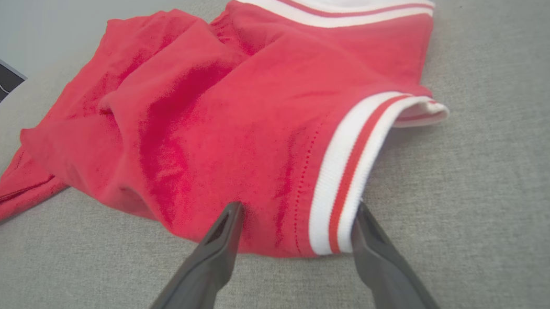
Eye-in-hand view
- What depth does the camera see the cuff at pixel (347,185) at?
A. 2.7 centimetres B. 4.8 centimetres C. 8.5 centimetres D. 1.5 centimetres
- C.
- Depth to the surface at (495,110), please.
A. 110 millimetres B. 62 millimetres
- A.
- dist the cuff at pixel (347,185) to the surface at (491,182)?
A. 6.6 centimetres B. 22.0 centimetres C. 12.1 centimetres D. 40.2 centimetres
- A.
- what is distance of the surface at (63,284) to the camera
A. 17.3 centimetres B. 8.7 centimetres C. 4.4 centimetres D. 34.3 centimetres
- A.
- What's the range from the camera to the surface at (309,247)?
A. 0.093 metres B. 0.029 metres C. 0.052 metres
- A.
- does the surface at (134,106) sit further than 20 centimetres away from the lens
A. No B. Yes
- A.
